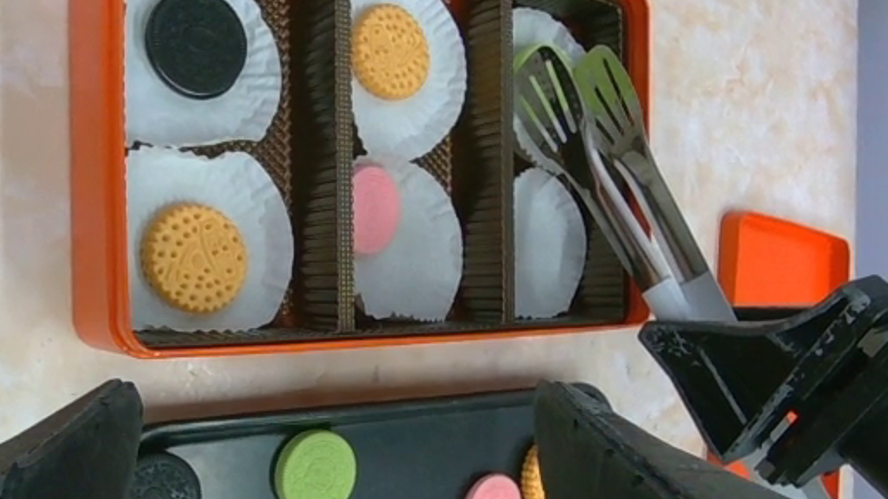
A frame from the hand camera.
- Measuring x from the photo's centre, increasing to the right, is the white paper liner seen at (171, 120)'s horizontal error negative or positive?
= negative
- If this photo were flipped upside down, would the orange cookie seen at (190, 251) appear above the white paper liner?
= yes
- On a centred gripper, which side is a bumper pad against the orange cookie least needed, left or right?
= right
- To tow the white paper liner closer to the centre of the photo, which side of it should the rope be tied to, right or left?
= right
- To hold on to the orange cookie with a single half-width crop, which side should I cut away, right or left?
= right
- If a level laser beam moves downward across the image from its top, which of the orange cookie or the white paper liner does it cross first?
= the white paper liner
